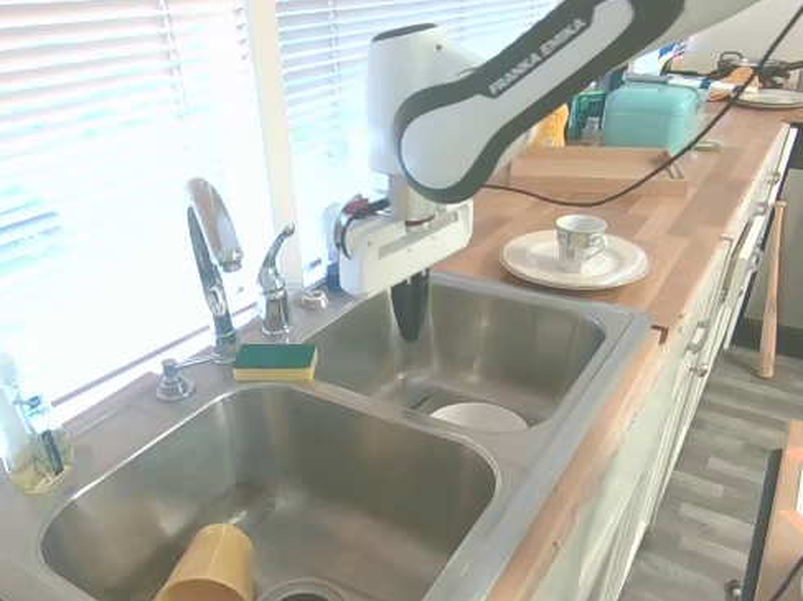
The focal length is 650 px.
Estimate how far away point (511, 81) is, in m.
0.509
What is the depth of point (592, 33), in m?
0.477
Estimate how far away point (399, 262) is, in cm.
73.4
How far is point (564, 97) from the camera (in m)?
0.506
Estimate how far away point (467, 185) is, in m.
0.565
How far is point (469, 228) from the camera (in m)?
0.804
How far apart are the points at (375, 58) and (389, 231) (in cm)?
16.7
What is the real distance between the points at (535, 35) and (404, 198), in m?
0.227
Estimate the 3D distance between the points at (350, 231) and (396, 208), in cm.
5.9
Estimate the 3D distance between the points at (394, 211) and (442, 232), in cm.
9.3
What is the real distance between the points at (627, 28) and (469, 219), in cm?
33.9
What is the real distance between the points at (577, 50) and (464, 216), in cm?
31.1
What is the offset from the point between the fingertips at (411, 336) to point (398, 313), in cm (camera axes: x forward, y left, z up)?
-2.6, 1.7, 2.7
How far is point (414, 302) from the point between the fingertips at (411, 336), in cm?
5.6
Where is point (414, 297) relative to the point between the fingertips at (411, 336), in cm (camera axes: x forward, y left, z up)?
-4.4, -0.3, 4.5
